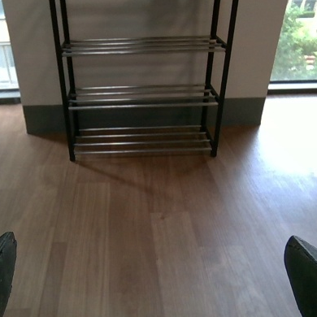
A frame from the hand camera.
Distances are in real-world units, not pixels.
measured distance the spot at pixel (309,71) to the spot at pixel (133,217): 1280 mm
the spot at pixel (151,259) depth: 731 mm
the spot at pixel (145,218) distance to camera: 848 mm
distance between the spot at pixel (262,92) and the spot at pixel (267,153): 253 mm
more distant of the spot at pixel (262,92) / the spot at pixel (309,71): the spot at pixel (309,71)
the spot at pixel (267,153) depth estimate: 1198 mm
